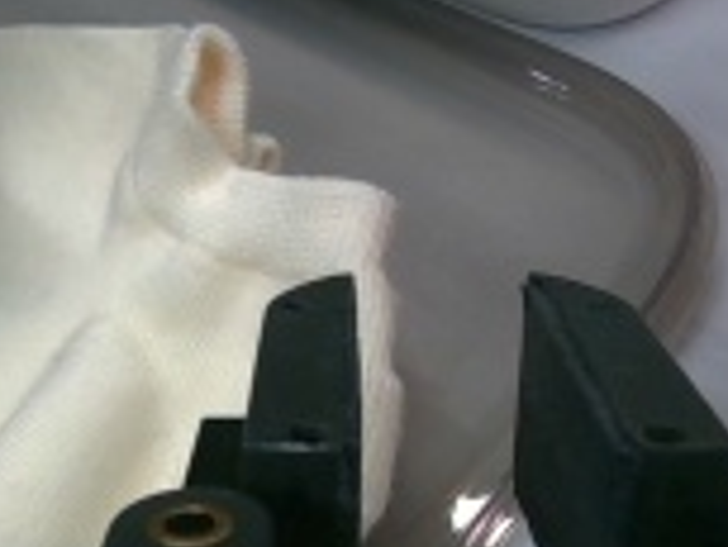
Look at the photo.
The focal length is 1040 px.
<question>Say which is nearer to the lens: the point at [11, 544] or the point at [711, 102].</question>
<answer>That's the point at [11, 544].</answer>
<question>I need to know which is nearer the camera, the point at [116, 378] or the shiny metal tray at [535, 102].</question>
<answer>That would be the point at [116, 378].</answer>
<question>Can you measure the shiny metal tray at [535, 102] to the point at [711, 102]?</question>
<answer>31 millimeters</answer>
